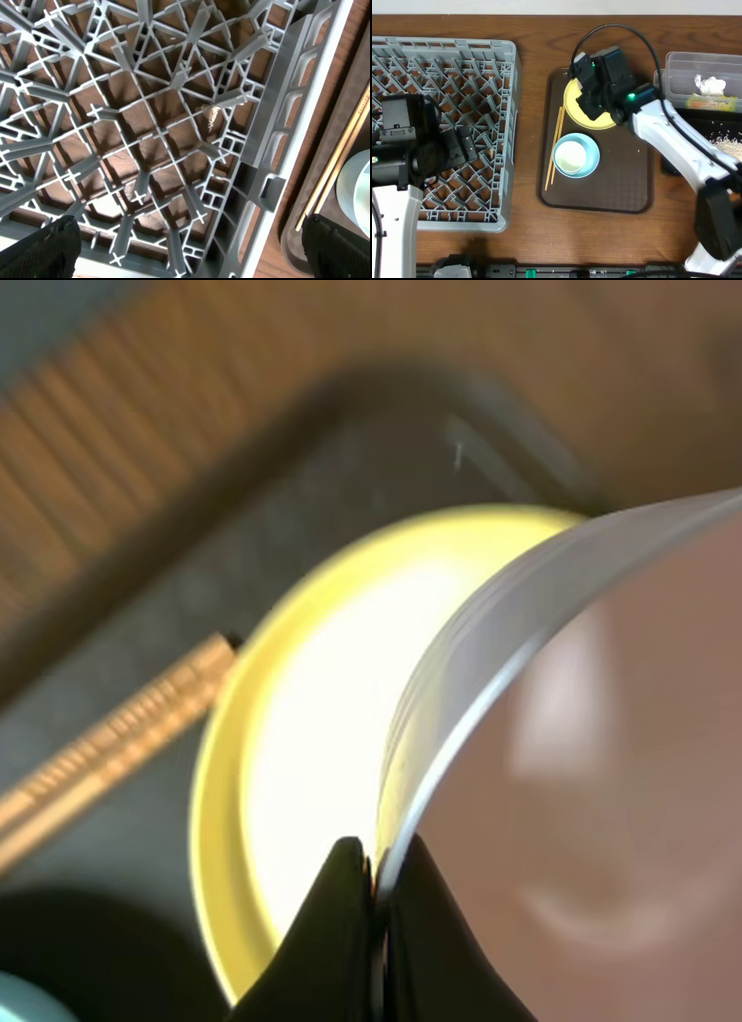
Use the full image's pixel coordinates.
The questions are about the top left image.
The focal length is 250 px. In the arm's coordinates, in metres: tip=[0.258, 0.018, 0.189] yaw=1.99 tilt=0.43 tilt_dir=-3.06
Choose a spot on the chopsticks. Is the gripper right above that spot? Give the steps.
Chopsticks: at (346, 147)
Going straight down, the gripper lands at: (162, 159)
Gap right in the picture ≈ 0.235 m
Gap up in the picture ≈ 0.017 m
Picture right, in the arm's axes = (cos(yaw), sin(yaw)) = (cos(1.99), sin(1.99)) = (-0.407, 0.913)
Picture up, in the arm's axes = (-sin(yaw), cos(yaw)) = (-0.913, -0.407)
Move = gap right × picture right + gap up × picture up = 0.235 × (-0.407, 0.913) + 0.017 × (-0.913, -0.407) = (-0.111, 0.208) m
Goal = tip + move = (0.258, 0.018) + (-0.111, 0.208) = (0.147, 0.226) m
Distance to move = √((-0.111)² + 0.208²) = 0.236 m
Lined up (within 0.02 m)? 0.236 ≥ 0.02, so no
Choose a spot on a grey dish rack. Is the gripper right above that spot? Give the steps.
Grey dish rack: at (134, 116)
Going straight down, the gripper lands at: (162, 159)
Gap right in the picture ≈ -0.032 m
Gap up in the picture ≈ 0.050 m
Picture right, in the arm's axes = (cos(yaw), sin(yaw)) = (cos(1.99), sin(1.99)) = (-0.407, 0.913)
Picture up, in the arm's axes = (-sin(yaw), cos(yaw)) = (-0.913, -0.407)
Move = gap right × picture right + gap up × picture up = -0.032 × (-0.407, 0.913) + 0.050 × (-0.913, -0.407) = (-0.033, -0.050) m
Goal = tip + move = (0.258, 0.018) + (-0.033, -0.050) = (0.225, -0.032) m
Distance to move = √((-0.033)² + (-0.050)²) = 0.060 m
Lined up (within 0.02 m)? 0.060 ≥ 0.02, so no
